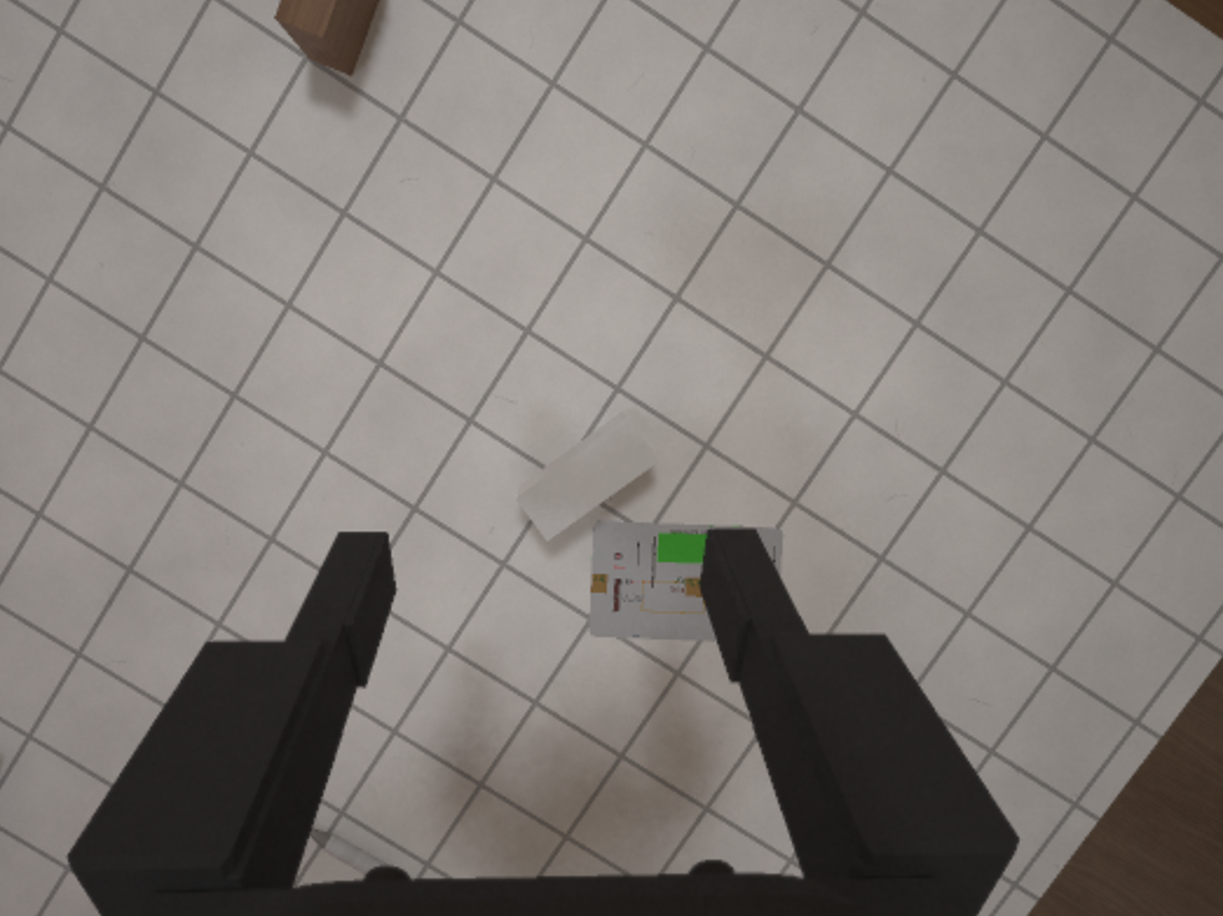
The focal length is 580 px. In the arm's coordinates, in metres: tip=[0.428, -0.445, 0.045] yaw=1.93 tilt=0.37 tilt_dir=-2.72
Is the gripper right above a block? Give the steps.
Block: at (584, 476)
Going straight down, the gripper lands at: (555, 456)
Offset right in the picture ≈ 0.013 m
Offset up in the picture ≈ -0.004 m
Picture right, in the arm's axes = (cos(yaw), sin(yaw)) = (cos(1.93), sin(1.93)) = (-0.352, 0.936)
Picture up, in the arm's axes = (-sin(yaw), cos(yaw)) = (-0.936, -0.352)
Move = offset right · picture right + offset up · picture up = 0.013 · (-0.352, 0.936) + (-0.004) · (-0.936, -0.352) = (-0.001, 0.014) m
New position = tip + move = (0.428, -0.445) + (-0.001, 0.014) = (0.427, -0.431) m
Distance to move = √((-0.001)² + 0.014²) = 0.014 m
Lined up (within 0.02 m)? 0.014 < 0.02, so yes
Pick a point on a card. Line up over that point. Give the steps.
Card: at (654, 579)
Going straight down, the gripper lands at: (555, 456)
Offset right in the picture ≈ 0.046 m
Offset up in the picture ≈ -0.057 m
Picture right, in the arm's axes = (cos(yaw), sin(yaw)) = (cos(1.93), sin(1.93)) = (-0.352, 0.936)
Picture up, in the arm's axes = (-sin(yaw), cos(yaw)) = (-0.936, -0.352)
Move = offset right · picture right + offset up · picture up = 0.046 · (-0.352, 0.936) + (-0.057) · (-0.936, -0.352) = (0.037, 0.063) m
New position = tip + move = (0.428, -0.445) + (0.037, 0.063) = (0.465, -0.382) m
Distance to move = √(0.037² + 0.063²) = 0.073 m
Already lined up (within 0.02 m)? 0.073 ≥ 0.02, so no
